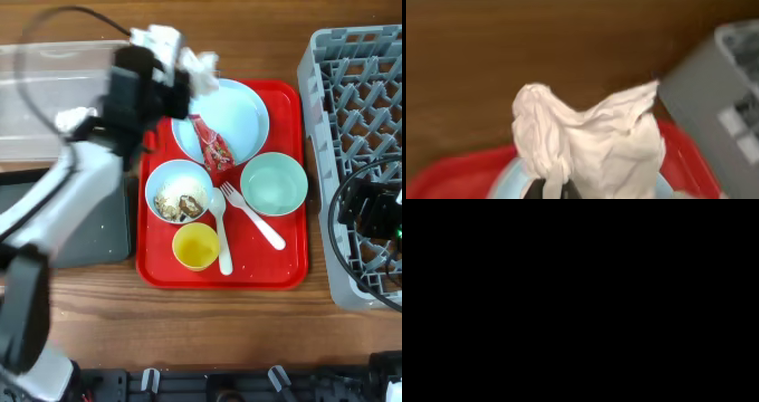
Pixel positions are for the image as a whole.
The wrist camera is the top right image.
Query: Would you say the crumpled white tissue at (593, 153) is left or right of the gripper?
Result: Right, no doubt.
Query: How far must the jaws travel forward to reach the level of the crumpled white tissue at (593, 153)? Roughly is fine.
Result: About 4 cm, forward only.
